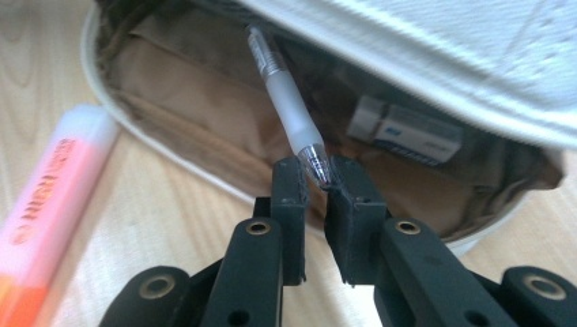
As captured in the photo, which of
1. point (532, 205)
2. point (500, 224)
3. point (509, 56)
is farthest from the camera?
point (532, 205)

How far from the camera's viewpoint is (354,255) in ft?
0.252

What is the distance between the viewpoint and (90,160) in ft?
0.441

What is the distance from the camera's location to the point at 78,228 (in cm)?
13.0

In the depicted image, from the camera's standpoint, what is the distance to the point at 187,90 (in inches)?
5.90

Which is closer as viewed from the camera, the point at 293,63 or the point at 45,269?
the point at 45,269

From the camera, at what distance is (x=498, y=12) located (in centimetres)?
6.4

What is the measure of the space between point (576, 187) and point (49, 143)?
0.803 ft

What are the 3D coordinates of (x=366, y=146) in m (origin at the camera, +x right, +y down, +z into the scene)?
(0.036, -0.008, 0.132)

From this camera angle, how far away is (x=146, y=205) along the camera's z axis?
0.135 meters

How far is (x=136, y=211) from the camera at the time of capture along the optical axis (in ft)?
0.437

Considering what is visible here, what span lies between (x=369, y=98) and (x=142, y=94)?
0.364 ft

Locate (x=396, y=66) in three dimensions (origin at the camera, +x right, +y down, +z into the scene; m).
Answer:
(0.029, -0.026, 0.079)

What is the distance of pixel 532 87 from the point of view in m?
0.066

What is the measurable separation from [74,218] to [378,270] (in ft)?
0.418

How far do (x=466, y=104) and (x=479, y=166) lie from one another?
0.064m

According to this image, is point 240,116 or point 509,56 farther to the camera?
point 240,116

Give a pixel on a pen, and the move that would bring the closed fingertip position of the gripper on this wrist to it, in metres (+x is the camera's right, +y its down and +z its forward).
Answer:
[285,102], offset (-0.010, -0.031, -0.001)
